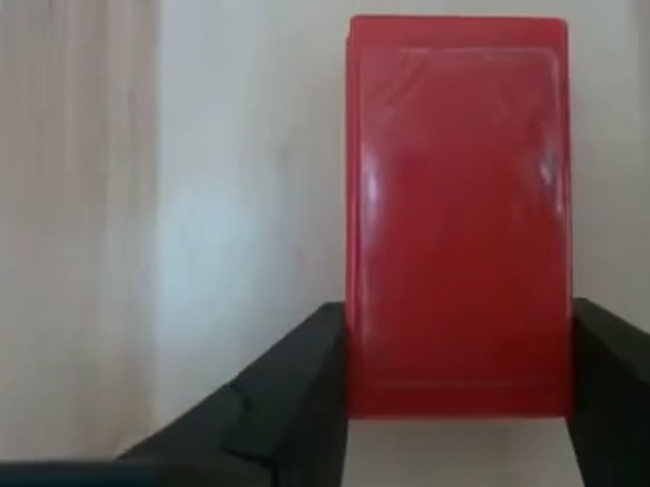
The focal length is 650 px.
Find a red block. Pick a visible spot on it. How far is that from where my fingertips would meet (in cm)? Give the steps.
Where the fingertips would meet: pixel (462, 331), depth ~ 11.0 cm
Red block: pixel (458, 106), depth ~ 9.7 cm
Forward = object depth - fingertip depth = 9.7 - 11.0 = -1.3 cm
Right of the fingertips ~ -0.2 cm
Down from the fingertips ~ -3.6 cm
Total distance = sqrt(forward**2 + right**2 + down**2) = sqrt((-1.3)**2 + (-0.2)**2 + (-3.6)**2) = 3.8 cm
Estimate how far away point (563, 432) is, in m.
0.12
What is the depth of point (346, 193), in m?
0.10
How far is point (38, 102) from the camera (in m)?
0.13
